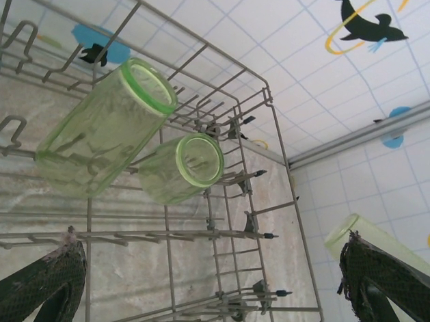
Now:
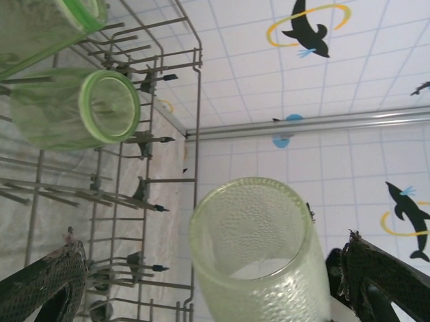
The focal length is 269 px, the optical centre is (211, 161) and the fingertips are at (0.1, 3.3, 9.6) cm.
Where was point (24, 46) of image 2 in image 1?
[135, 138]
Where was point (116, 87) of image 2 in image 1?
[200, 143]
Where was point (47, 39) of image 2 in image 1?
[146, 129]
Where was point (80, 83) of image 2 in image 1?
[174, 150]
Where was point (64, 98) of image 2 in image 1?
[167, 164]
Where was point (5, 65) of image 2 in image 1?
[127, 154]
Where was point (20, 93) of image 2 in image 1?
[143, 168]
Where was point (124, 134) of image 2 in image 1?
[214, 177]
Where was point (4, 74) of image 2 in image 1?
[128, 160]
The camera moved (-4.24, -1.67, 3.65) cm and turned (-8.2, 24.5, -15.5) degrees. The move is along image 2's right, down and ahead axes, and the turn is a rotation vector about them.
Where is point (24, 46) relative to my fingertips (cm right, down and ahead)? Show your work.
In image 1: (135, 138)
Lens distortion: small, but the parallax is too slight for a reliable depth
Depth by eye ≈ 15.8 cm
Right of the camera ≈ -11.1 cm
Down from the camera ≈ -6.9 cm
Offset = (right, down, depth) − fingertips = (-11.1, -6.9, 15.8) − (0.1, 3.3, 9.6) = (-11.2, -10.2, 6.2) cm
Would the fingertips close on that exact spot? no
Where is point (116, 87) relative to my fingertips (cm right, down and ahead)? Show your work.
In image 1: (200, 143)
Lens distortion: small
With the camera's turn undone = (200, 143) rotated by (8.2, -24.5, 15.5) degrees = (87, 79)
Disparity in x = 87 − 116 = -29 px
Pixels from centre = 87 − 211 = -124 px
Depth = (focal length × move right − pixels from centre × move ahead) ÷ disparity = (269 × (-4.24) − (-124) × 3.65) ÷ (-29) = (-1140.56 − (-452.6)) ÷ (-29) = -687.96 ÷ (-29) = 23.7 cm
Right of the camera = (x − centre x) × depth ÷ focal length = (116 − 211) × 23.7 ÷ 269 = -8.4 cm
Down from the camera = (y − centre y) × depth ÷ focal length = (87 − 161) × 23.7 ÷ 269 = -6.5 cm
Offset = (right, down, depth) − fingertips = (-8.4, -6.5, 23.7) − (0.1, 3.3, 9.6) = (-8.5, -9.8, 14.1) cm
Would the fingertips close on that exact spot? no
